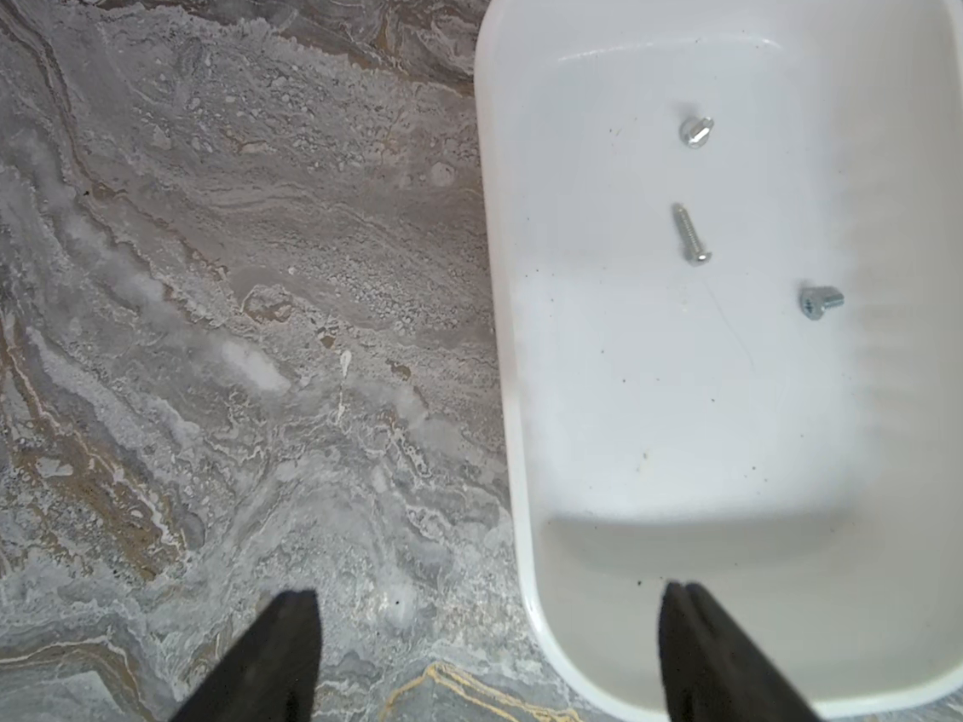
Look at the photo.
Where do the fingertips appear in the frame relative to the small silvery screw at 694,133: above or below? below
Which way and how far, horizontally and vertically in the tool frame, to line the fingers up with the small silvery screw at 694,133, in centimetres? right 9, up 3
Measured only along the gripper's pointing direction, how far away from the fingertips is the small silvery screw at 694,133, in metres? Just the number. 0.18
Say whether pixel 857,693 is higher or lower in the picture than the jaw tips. lower
